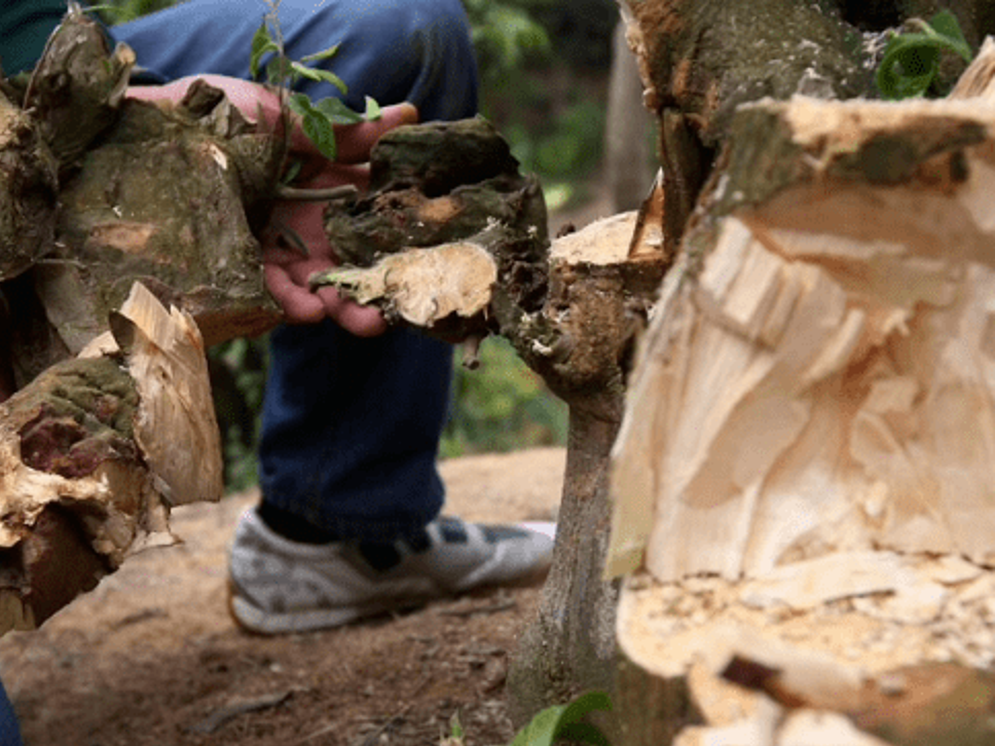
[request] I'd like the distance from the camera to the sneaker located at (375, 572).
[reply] Somewhere near 1.477 m.
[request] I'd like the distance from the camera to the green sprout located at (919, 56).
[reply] Somewhere near 0.965 m.
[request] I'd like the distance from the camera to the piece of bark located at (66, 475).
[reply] Somewhere near 0.962 m.
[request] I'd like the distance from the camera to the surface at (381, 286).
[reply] Somewhere near 1.096 m.
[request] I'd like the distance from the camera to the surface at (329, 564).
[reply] Somewhere near 1.477 m.
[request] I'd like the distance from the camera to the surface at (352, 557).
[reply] Somewhere near 1.474 m.
